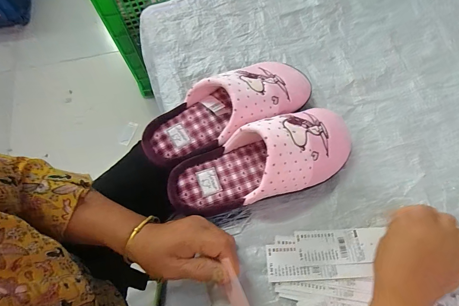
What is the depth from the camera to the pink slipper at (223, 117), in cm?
37.6
